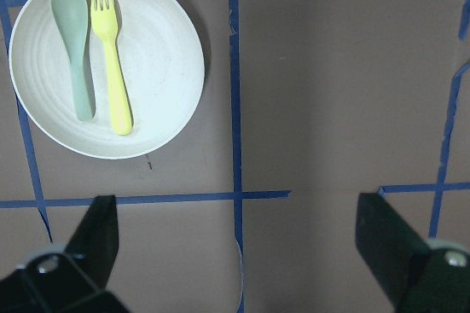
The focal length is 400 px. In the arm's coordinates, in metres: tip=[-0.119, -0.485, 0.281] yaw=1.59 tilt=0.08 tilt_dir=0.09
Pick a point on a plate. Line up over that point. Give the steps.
Plate: pixel (158, 40)
Where the gripper would land: (222, 68)
Gap right in the picture ≈ -0.066 m
Gap up in the picture ≈ 0.032 m
Picture right, in the arm's axes = (cos(yaw), sin(yaw)) = (cos(1.59), sin(1.59)) = (-0.019, 1.000)
Picture up, in the arm's axes = (-sin(yaw), cos(yaw)) = (-1.000, -0.019)
Move = gap right × picture right + gap up × picture up = -0.066 × (-0.019, 1.000) + 0.032 × (-1.000, -0.019) = (-0.031, -0.067) m
New position = tip + move = (-0.119, -0.485) + (-0.031, -0.067) = (-0.150, -0.552) m
Length of the move = √((-0.031)² + (-0.067)²) = 0.074 m
Lined up before the move (within 0.02 m)? 0.074 ≥ 0.02, so no
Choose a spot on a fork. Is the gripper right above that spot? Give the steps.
Fork: pixel (104, 23)
Where the gripper would land: (222, 68)
Gap right in the picture ≈ -0.117 m
Gap up in the picture ≈ 0.051 m
Picture right, in the arm's axes = (cos(yaw), sin(yaw)) = (cos(1.59), sin(1.59)) = (-0.019, 1.000)
Picture up, in the arm's axes = (-sin(yaw), cos(yaw)) = (-1.000, -0.019)
Move = gap right × picture right + gap up × picture up = -0.117 × (-0.019, 1.000) + 0.051 × (-1.000, -0.019) = (-0.049, -0.118) m
New position = tip + move = (-0.119, -0.485) + (-0.049, -0.118) = (-0.168, -0.603) m
Length of the move = √((-0.049)² + (-0.118)²) = 0.128 m
Lined up (within 0.02 m)? 0.128 ≥ 0.02, so no
